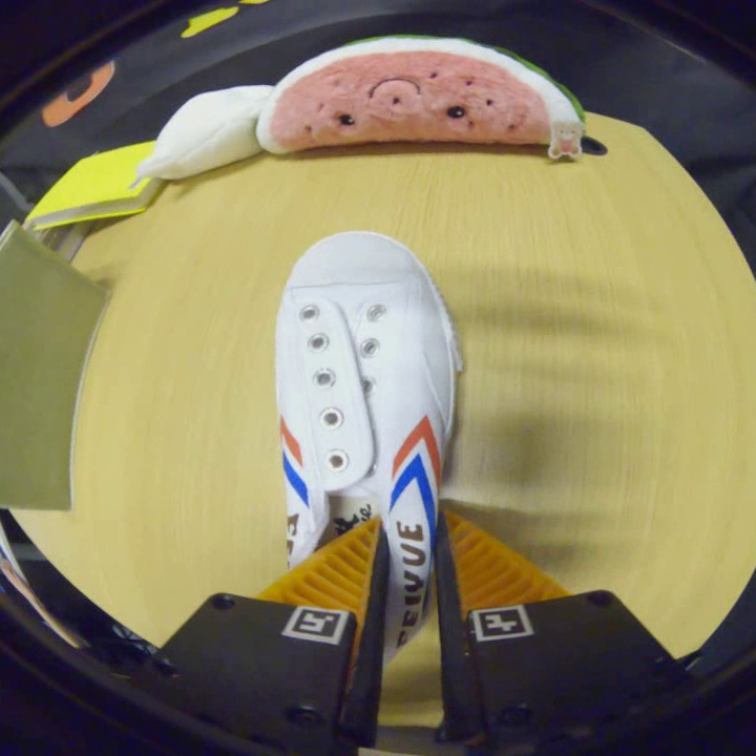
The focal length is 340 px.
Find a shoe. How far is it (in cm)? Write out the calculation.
Location: (369, 350)
Edge pixels: (282, 444), (445, 448)
Apparent size = sqrt((445 - 282)^2 + (448 - 444)^2) = 163 px
Physical size ≈ 6.8 cm
Distance = focal length * physical size / apparent size = 340 * 6.8 / 163 = 14.2 cm
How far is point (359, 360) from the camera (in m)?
0.139
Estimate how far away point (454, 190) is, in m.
0.222
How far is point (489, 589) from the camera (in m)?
0.086
